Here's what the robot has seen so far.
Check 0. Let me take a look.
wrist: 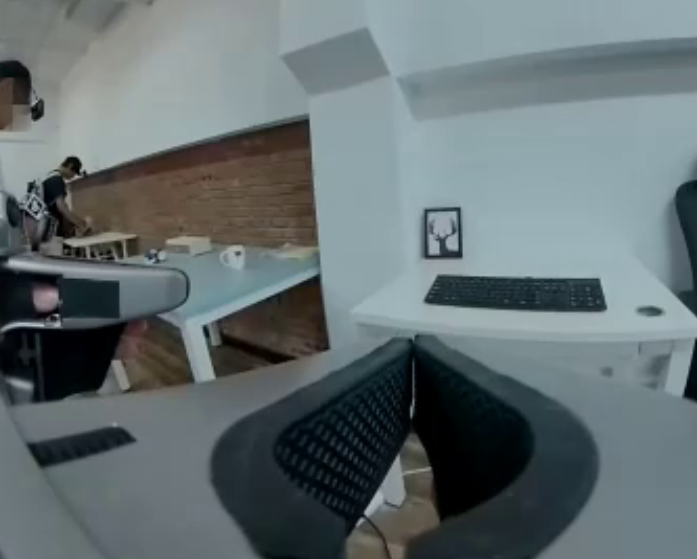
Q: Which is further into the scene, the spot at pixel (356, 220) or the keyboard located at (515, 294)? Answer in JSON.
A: {"estimate": "spot at pixel (356, 220)"}
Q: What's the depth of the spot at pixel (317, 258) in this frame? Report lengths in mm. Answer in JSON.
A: {"estimate_mm": 1404}
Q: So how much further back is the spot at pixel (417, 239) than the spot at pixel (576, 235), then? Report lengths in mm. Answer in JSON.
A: {"estimate_mm": 262}
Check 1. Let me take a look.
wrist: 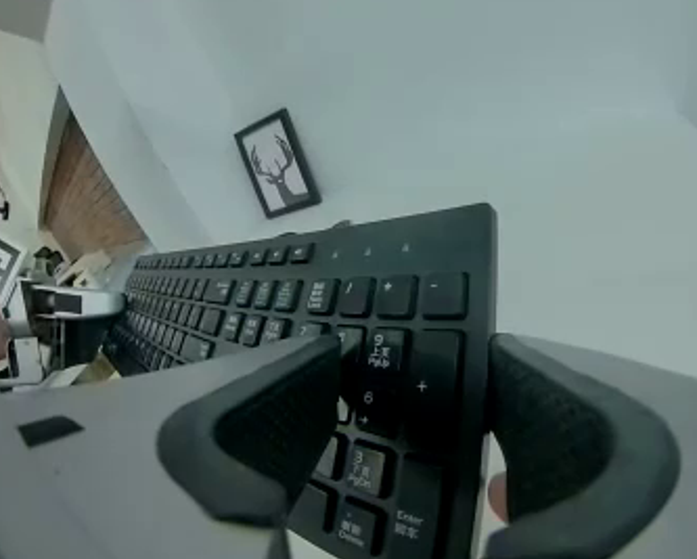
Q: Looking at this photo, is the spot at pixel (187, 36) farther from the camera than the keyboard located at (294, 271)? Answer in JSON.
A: {"estimate": true}
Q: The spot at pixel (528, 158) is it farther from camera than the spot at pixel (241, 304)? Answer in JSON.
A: {"estimate": true}
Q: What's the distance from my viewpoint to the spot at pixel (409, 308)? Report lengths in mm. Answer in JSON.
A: {"estimate_mm": 111}
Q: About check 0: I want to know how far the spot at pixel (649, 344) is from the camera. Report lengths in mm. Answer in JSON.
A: {"estimate_mm": 441}
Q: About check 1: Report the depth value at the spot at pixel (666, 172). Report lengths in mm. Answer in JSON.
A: {"estimate_mm": 274}
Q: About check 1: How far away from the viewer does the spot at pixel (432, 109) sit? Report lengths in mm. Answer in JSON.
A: {"estimate_mm": 419}
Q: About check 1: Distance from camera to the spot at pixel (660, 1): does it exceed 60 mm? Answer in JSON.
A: {"estimate": true}
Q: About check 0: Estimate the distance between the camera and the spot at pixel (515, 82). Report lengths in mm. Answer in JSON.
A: {"estimate_mm": 815}
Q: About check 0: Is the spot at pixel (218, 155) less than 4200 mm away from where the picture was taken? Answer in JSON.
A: {"estimate": true}
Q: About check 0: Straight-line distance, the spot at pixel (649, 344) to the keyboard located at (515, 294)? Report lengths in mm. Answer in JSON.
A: {"estimate_mm": 304}
